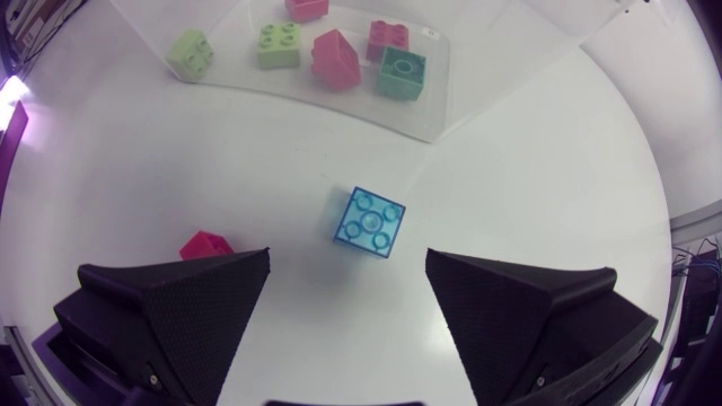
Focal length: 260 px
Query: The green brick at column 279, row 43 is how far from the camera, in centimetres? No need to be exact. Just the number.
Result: 11
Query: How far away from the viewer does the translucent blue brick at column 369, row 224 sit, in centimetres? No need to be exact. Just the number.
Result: 14
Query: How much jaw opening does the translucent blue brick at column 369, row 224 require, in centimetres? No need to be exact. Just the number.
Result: 3
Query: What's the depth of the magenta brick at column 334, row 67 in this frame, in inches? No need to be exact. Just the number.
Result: 5
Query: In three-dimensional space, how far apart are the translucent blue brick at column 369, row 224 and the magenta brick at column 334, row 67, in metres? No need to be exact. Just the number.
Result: 0.09
